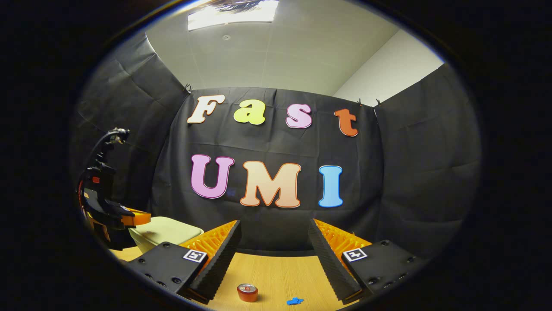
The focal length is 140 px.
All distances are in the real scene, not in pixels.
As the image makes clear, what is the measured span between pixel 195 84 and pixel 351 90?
3.207m

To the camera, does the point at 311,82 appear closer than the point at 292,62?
No

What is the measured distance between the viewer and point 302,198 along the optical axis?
843 millimetres

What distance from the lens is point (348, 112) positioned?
1072mm

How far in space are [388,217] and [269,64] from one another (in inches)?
117.75

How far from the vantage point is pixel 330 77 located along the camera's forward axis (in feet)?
6.960

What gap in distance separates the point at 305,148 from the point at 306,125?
22.3cm

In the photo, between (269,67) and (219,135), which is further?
(269,67)

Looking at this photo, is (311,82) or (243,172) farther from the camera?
(311,82)

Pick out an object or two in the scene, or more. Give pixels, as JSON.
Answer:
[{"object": "can", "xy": [246, 293]}, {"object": "bin", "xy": [166, 231]}]

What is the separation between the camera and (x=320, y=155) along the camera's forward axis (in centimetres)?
93.1

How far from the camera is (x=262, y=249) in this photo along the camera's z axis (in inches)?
29.84

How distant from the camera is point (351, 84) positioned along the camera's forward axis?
6.085 feet

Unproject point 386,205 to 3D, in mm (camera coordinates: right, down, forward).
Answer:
(857, 319, 792)

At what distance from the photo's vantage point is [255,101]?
40.77 inches

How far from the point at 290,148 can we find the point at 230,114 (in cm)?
54.9

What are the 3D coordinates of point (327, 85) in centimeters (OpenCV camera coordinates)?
(115.9, -200.5, 239.0)

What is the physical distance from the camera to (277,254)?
29.69 inches
